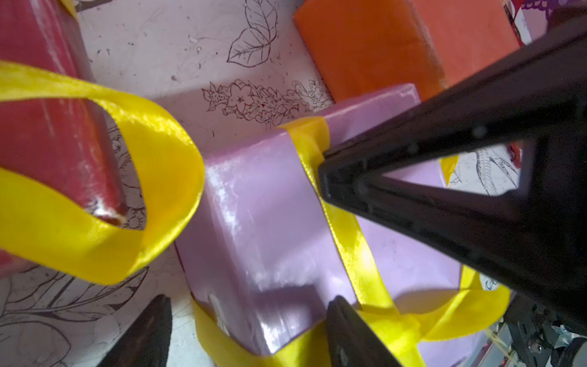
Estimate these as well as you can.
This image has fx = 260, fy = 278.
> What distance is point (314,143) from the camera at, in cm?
Approx. 10.5 cm.
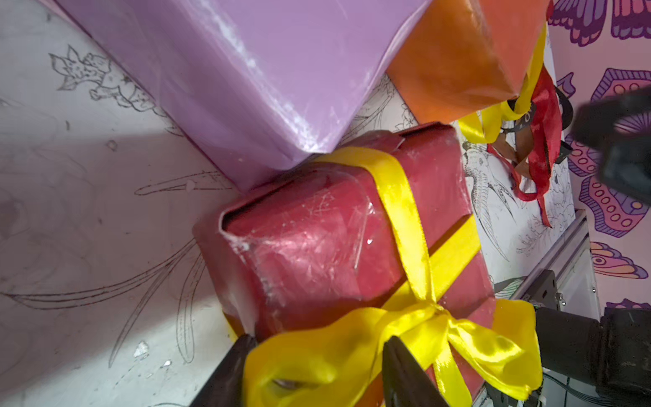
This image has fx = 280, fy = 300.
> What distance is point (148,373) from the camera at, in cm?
Approx. 13.4 cm.
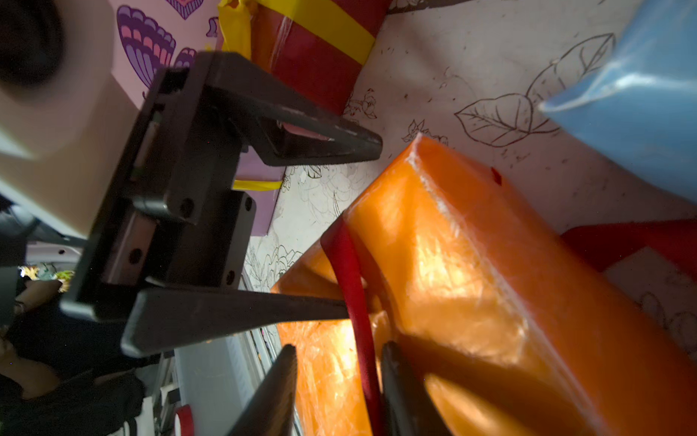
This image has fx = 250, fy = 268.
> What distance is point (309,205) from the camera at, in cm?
Approx. 25.8 cm.
